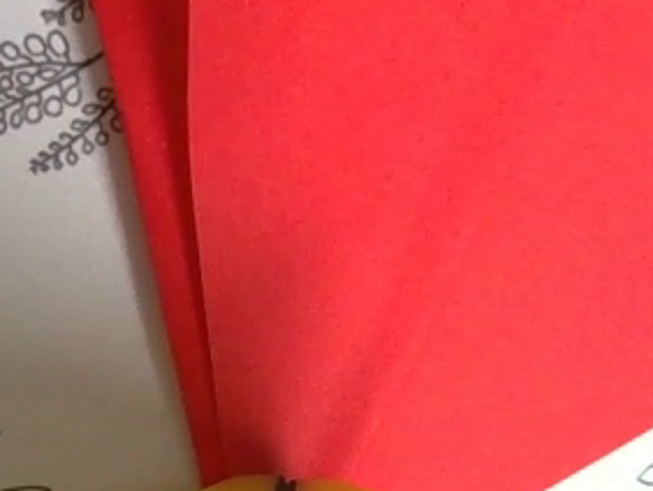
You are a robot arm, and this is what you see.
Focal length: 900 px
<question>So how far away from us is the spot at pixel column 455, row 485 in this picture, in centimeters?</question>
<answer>10.9cm</answer>
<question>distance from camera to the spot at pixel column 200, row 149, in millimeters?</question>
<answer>82mm</answer>
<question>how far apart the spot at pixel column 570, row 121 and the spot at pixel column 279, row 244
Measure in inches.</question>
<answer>1.6in</answer>
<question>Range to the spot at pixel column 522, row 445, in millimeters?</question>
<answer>113mm</answer>
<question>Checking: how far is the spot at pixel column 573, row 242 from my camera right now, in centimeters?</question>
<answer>11.0cm</answer>
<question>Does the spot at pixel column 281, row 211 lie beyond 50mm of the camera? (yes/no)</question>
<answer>yes</answer>
